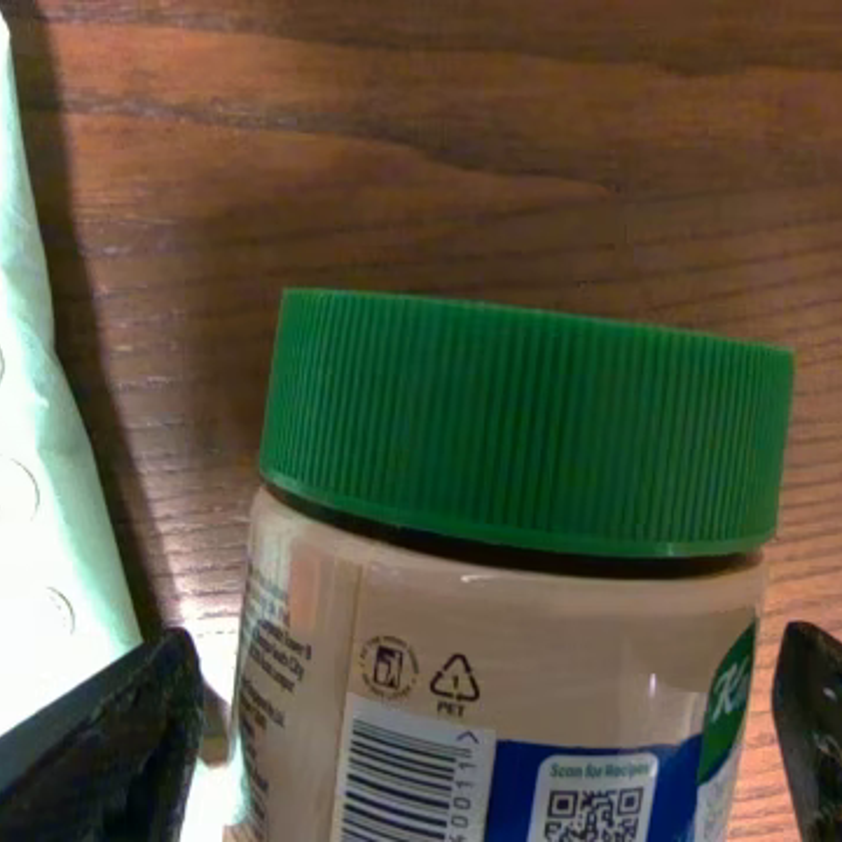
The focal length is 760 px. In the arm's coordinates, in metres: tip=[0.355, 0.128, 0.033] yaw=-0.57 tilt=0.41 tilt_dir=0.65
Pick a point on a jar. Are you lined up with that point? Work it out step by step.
Jar: at (513, 515)
Going straight down, the gripper lands at: (475, 695)
Error right in the picture ≈ -0.001 m
Error up in the picture ≈ 0.027 m
Picture right, in the arm's axes = (cos(yaw), sin(yaw)) = (cos(-0.57), sin(-0.57)) = (0.842, -0.540)
Picture up, in the arm's axes = (-sin(yaw), cos(yaw)) = (0.540, 0.842)
Move = error right × picture right + error up × picture up = -0.001 × (0.842, -0.540) + 0.027 × (0.540, 0.842) = (0.014, 0.023) m
Target = tip + move = (0.355, 0.128) + (0.014, 0.023) = (0.369, 0.151) m
Distance to move = √(0.014² + 0.023²) = 0.027 m
Lined up (within 0.02 m)? 0.027 ≥ 0.02, so no
